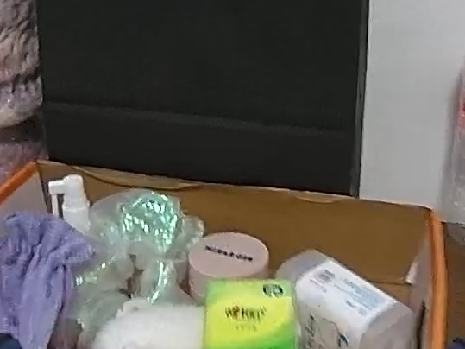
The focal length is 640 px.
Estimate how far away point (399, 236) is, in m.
0.47
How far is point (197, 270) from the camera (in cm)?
42.3
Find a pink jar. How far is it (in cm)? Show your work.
Pixel: (228, 257)
Opposite edges: (187, 272), (265, 245)
Size in pixels = √((265 − 187)² + (272 − 245)²) = 83 px
Actual size ≈ 5.8 cm
Depth = focal length × actual size / size in pixels = 640 × 5.8 / 83 = 44.7 cm
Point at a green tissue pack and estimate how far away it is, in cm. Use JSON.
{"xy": [245, 326], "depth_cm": 32.9}
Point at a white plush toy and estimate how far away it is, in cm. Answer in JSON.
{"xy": [150, 344], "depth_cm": 34.9}
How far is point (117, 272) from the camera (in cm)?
40.6
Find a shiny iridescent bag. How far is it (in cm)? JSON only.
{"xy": [133, 240], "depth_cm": 41.8}
